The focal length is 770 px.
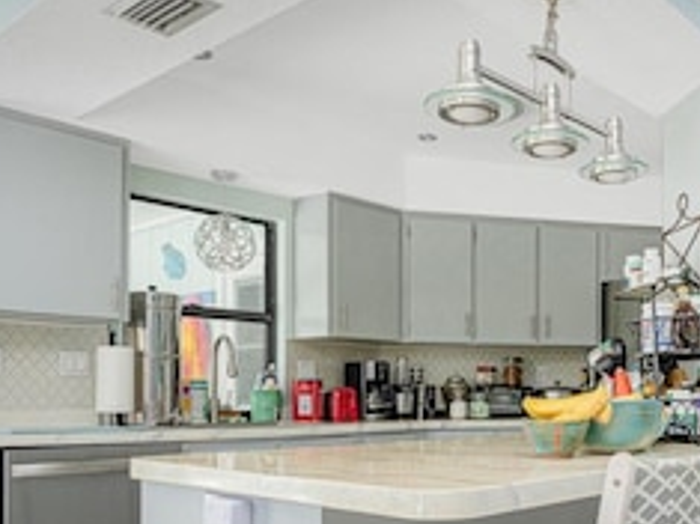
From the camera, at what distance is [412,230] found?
4888 millimetres

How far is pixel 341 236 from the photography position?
458 centimetres

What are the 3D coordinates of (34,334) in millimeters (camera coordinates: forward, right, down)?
(3921, -1398, 379)

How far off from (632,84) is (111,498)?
2530 millimetres

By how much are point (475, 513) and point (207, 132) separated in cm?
335

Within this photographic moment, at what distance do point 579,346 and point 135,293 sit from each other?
2737mm

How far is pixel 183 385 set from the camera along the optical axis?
167 inches

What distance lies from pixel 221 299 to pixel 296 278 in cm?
44

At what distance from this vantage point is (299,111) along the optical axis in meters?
4.39

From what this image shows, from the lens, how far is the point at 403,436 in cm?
407

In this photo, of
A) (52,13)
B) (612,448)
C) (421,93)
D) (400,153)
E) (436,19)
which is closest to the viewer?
(612,448)

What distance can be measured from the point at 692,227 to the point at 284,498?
81.9 inches

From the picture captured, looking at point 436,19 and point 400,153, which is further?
point 400,153

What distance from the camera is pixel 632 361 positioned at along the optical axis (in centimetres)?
426

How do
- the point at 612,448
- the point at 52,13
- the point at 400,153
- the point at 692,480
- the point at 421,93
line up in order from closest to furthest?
1. the point at 692,480
2. the point at 612,448
3. the point at 52,13
4. the point at 421,93
5. the point at 400,153

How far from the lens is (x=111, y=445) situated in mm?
3145

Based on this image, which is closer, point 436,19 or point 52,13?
point 52,13

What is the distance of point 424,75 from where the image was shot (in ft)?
13.0

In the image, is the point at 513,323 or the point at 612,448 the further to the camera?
the point at 513,323

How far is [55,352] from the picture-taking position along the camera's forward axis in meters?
3.96

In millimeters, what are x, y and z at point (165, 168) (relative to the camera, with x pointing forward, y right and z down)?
(4428, -897, -437)

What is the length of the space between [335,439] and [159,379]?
34.2 inches

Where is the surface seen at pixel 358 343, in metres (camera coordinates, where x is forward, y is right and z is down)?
(4.89, 0.08, 0.53)
